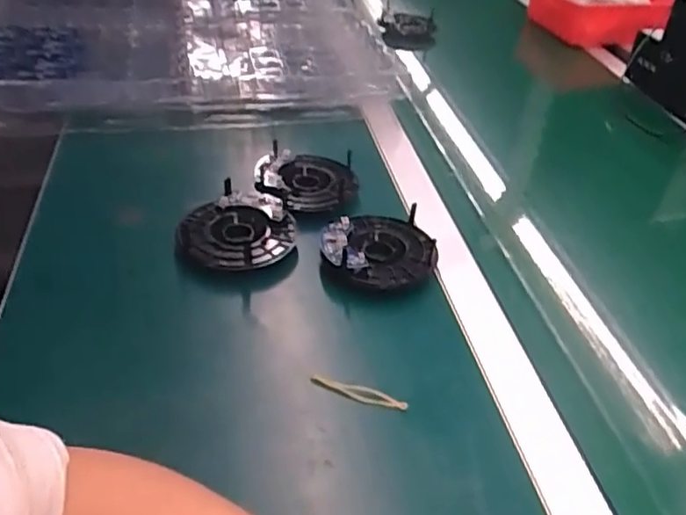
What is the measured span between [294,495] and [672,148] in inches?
29.64

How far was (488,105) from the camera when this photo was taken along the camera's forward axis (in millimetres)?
1249

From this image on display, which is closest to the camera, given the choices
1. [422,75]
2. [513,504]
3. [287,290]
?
[513,504]

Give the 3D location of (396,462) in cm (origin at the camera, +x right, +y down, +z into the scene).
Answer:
(3.4, 13.1, 39.6)

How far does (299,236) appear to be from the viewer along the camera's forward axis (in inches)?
22.40

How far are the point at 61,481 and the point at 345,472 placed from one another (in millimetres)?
168

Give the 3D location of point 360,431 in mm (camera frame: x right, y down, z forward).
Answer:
(12, 116, 411)

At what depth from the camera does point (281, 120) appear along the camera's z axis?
0.747 metres

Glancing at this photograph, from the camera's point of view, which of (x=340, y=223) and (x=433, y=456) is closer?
(x=433, y=456)

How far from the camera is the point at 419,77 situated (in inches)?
43.06

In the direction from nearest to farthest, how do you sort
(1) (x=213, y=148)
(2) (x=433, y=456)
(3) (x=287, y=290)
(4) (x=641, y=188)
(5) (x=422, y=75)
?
1. (2) (x=433, y=456)
2. (3) (x=287, y=290)
3. (1) (x=213, y=148)
4. (4) (x=641, y=188)
5. (5) (x=422, y=75)

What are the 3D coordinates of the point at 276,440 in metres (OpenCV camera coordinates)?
(-0.043, 0.118, 0.401)

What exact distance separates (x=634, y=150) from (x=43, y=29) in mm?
854

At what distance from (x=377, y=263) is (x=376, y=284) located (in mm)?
22

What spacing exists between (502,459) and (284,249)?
25.3cm

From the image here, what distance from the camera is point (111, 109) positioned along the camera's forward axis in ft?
2.339

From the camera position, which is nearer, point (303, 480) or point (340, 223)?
point (303, 480)

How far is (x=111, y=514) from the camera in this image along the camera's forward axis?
0.290 meters

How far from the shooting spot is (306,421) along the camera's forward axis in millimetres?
413

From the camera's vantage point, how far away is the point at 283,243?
543 millimetres

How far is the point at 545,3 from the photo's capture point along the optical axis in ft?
3.818

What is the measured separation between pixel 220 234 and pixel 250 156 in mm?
187
